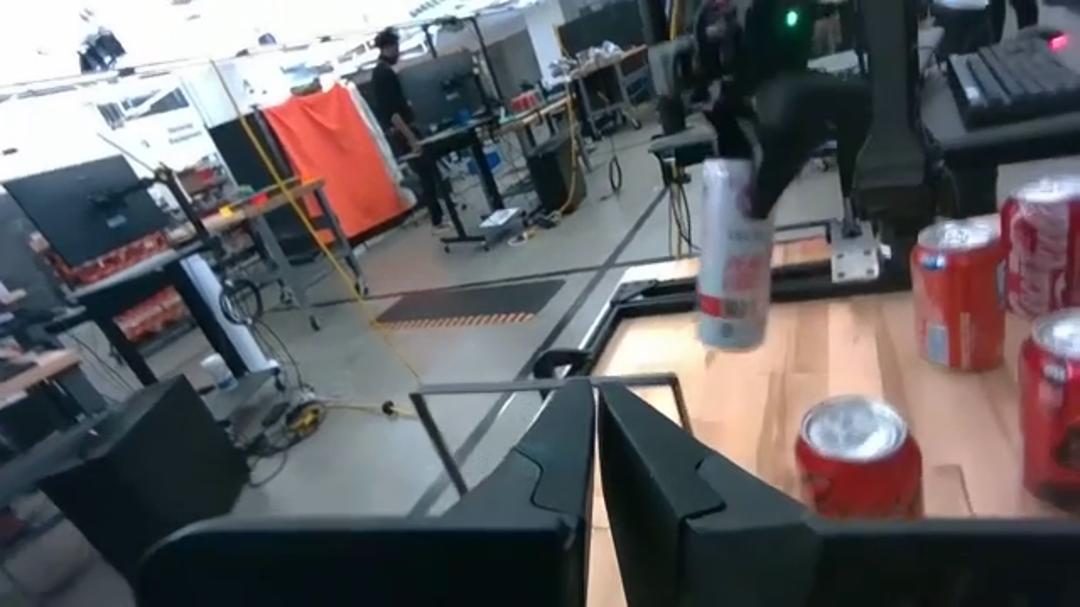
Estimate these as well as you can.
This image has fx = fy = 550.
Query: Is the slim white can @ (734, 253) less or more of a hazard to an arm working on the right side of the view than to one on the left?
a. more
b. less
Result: a. more
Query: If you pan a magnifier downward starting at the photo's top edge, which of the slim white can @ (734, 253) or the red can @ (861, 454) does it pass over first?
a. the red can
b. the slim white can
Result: b. the slim white can
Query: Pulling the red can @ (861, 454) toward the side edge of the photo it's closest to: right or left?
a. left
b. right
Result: b. right
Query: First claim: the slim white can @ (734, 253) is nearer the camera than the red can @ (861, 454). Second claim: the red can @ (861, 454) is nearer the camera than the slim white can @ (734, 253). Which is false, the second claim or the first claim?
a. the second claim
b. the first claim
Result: b. the first claim
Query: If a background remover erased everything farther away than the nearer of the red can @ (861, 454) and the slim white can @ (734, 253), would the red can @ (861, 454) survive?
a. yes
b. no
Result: a. yes
